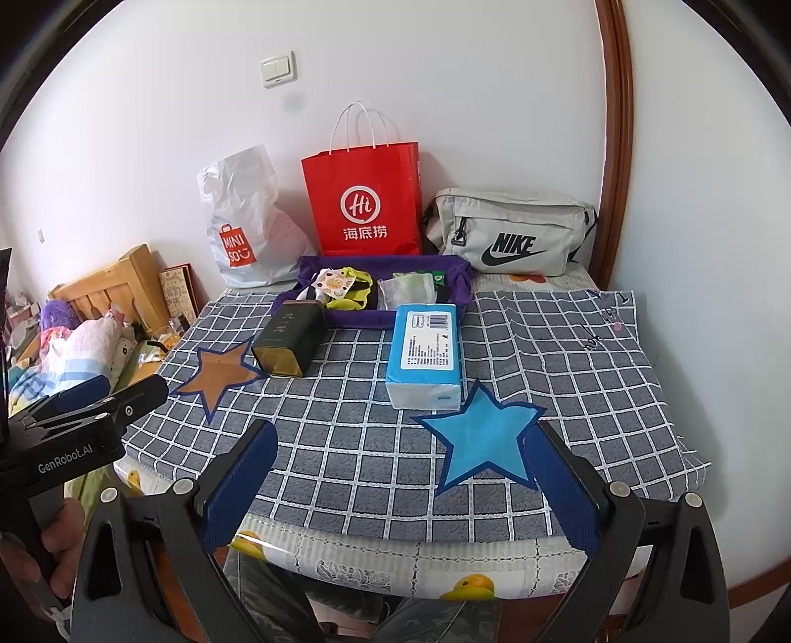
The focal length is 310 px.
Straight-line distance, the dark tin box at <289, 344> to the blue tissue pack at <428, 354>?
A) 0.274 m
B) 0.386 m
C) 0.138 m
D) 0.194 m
D
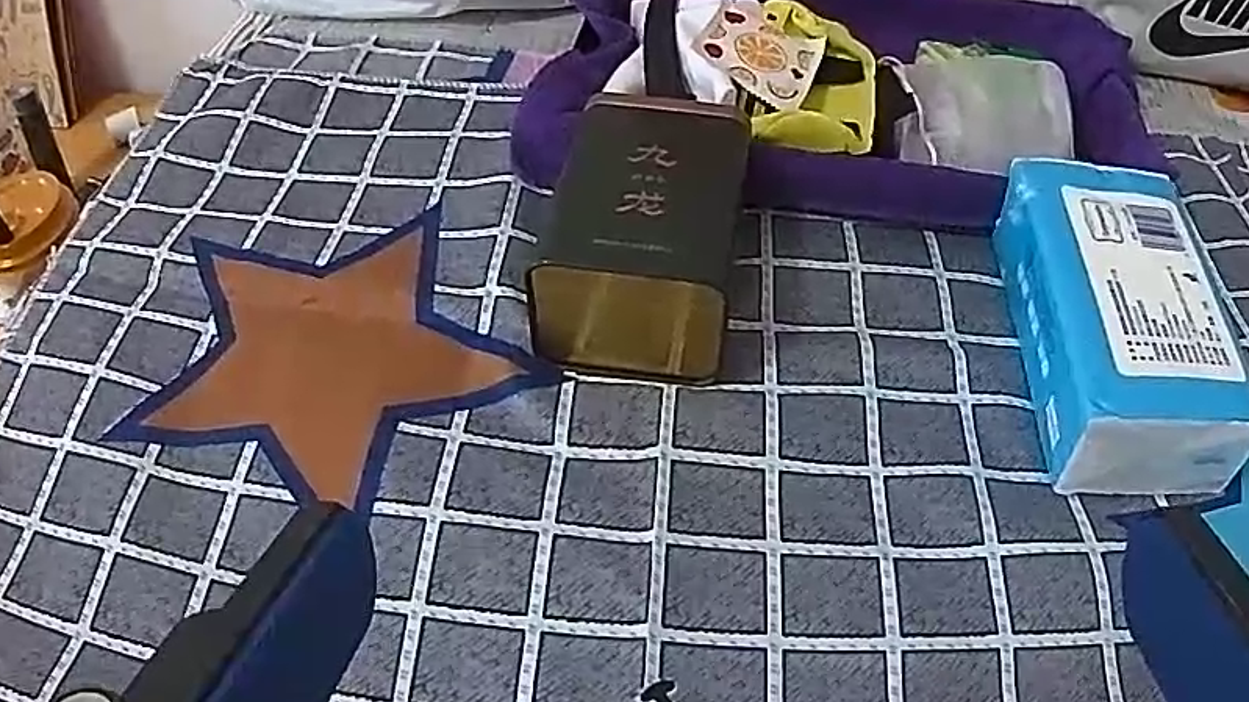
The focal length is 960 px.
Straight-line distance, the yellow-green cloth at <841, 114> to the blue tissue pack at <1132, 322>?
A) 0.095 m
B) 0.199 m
B
